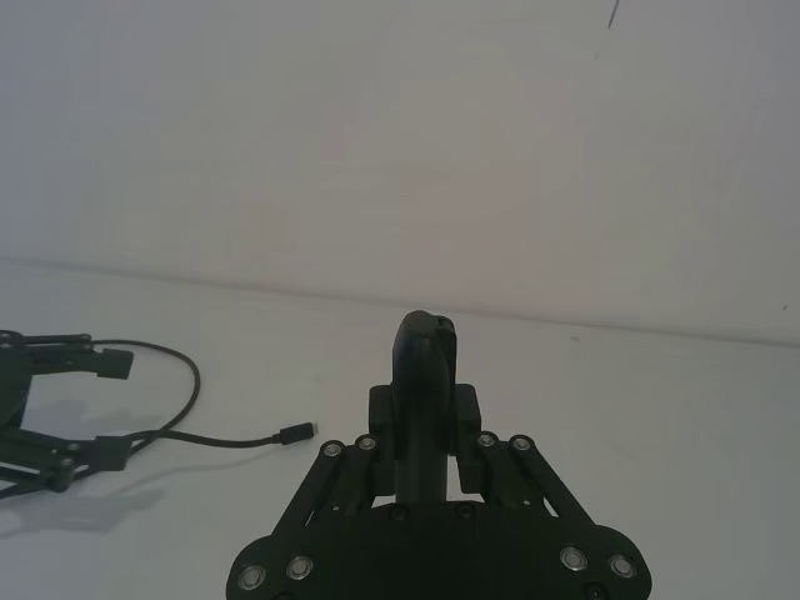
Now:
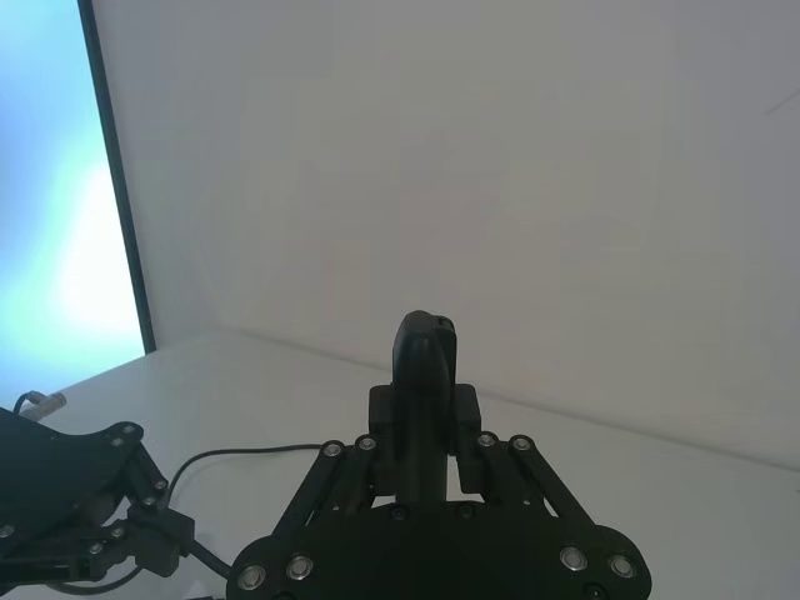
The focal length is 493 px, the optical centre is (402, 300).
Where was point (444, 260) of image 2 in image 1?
[244, 146]
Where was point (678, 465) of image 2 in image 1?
[481, 330]
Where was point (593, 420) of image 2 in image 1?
[409, 302]
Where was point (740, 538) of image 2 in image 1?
[527, 377]
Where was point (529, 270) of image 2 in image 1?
[332, 150]
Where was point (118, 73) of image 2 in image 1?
out of view
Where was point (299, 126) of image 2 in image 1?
out of view
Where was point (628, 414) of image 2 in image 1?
[439, 292]
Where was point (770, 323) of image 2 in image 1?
[550, 186]
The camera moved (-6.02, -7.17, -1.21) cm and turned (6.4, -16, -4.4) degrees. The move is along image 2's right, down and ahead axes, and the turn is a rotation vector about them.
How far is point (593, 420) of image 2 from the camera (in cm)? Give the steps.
Same point in image 1: (409, 302)
Lens distortion: small
Without the rotation = (409, 302) rotated by (-6.4, 16, 4.4) degrees = (549, 365)
Parallax in y = 365 - 420 = -55 px
Pixels from centre = 365 - 300 = 65 px
Depth = (focal length * move down - pixels from centre * move ahead) / parallax = (493 * (-7.17) - 65 * (-1.21)) / (-55) = (-3534.81 - (-78.65)) / (-55) = -3456.16 / (-55) = 62.8 cm
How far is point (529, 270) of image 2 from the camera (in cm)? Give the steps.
Same point in image 1: (332, 150)
Lens distortion: small
Without the rotation = (332, 150) rotated by (-6.4, 16, 4.4) degrees = (480, 209)
Parallax in y = 209 - 270 = -61 px
Pixels from centre = 209 - 300 = -91 px
Depth = (focal length * move down - pixels from centre * move ahead) / parallax = (493 * (-7.17) - (-91) * (-1.21)) / (-61) = (-3534.81 - 110.11) / (-61) = -3644.92 / (-61) = 59.8 cm
